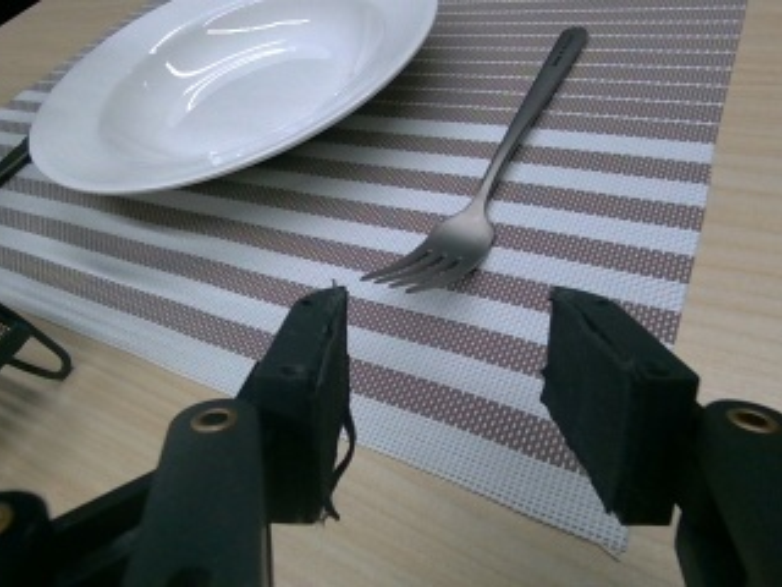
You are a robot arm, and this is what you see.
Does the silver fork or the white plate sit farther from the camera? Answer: The white plate.
